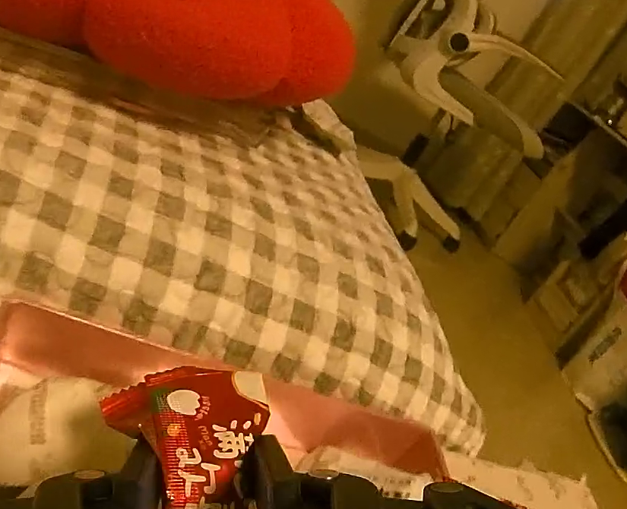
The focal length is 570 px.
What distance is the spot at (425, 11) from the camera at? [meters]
Roughly 1.543 meters

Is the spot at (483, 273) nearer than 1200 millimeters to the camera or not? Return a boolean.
False

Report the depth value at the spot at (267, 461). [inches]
Roughly 4.8 inches

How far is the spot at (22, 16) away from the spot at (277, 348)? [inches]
Roughly 10.4 inches

